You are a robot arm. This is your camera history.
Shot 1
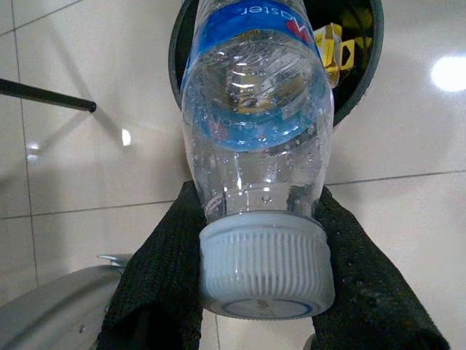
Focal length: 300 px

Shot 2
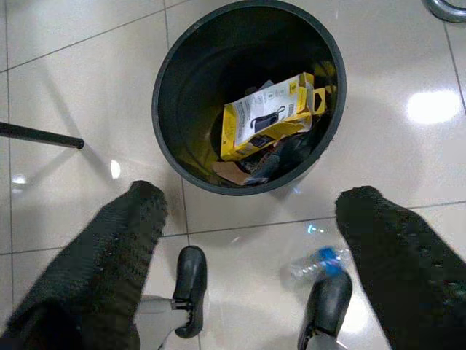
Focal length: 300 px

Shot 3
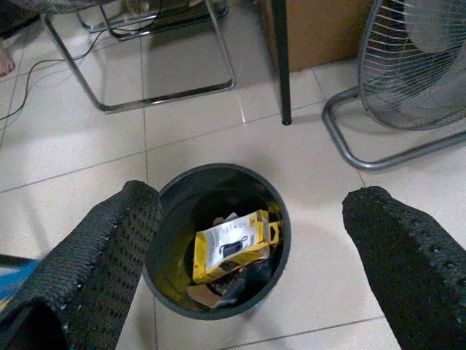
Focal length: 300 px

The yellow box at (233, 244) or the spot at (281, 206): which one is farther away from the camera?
The yellow box at (233, 244)
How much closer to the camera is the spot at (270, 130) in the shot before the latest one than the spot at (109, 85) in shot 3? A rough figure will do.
58 cm
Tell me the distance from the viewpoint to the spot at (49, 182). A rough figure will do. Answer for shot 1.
83 cm
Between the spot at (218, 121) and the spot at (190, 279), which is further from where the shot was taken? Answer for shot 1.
The spot at (218, 121)
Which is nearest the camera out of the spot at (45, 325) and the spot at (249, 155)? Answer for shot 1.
The spot at (249, 155)
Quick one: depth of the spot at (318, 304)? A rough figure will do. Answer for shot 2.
50 cm
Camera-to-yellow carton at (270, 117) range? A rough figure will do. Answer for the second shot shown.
48 cm
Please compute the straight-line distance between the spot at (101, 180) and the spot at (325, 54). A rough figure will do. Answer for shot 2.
61 cm
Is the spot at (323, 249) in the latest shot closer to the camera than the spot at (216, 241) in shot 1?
No
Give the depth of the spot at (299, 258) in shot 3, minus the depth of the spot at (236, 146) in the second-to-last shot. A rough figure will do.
13 cm
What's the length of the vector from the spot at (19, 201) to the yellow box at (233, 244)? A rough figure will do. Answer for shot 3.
74 cm
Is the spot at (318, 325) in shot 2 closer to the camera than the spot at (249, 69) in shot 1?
No
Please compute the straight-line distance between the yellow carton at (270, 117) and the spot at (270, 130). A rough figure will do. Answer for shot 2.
5 cm
